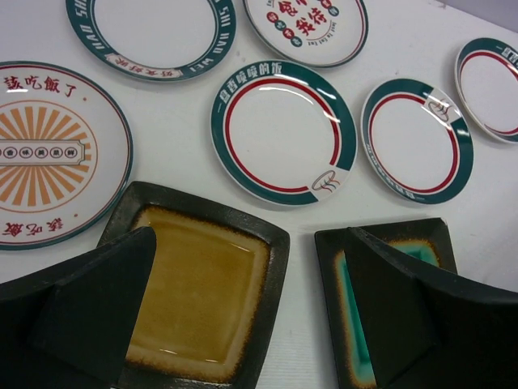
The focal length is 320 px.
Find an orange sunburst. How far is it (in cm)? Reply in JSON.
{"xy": [48, 154], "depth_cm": 33.0}
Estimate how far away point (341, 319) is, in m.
0.366
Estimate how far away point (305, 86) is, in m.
0.429
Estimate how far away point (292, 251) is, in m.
0.387
